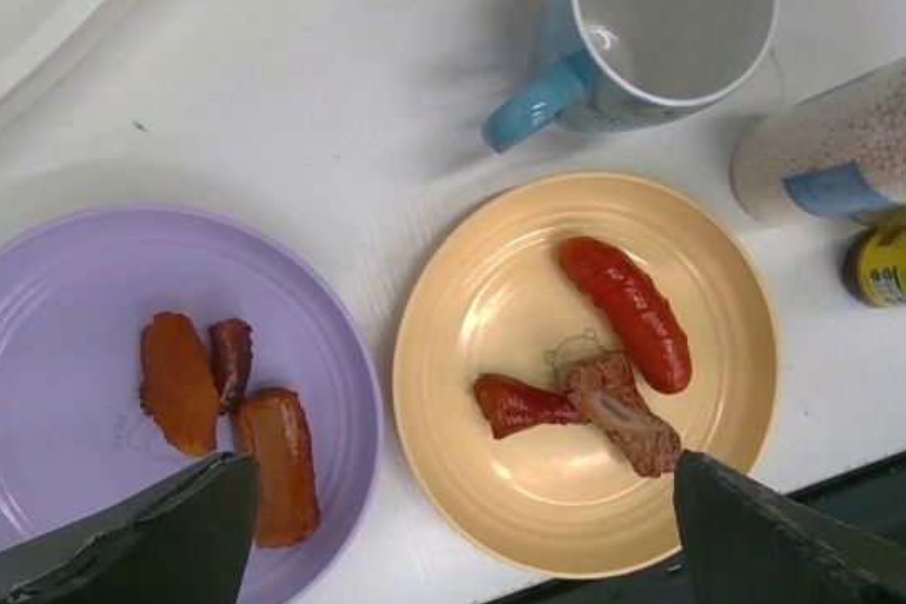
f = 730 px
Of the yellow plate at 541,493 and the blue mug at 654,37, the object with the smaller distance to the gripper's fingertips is the yellow plate.
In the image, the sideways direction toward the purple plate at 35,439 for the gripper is left.
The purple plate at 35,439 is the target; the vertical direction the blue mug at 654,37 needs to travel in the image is down.
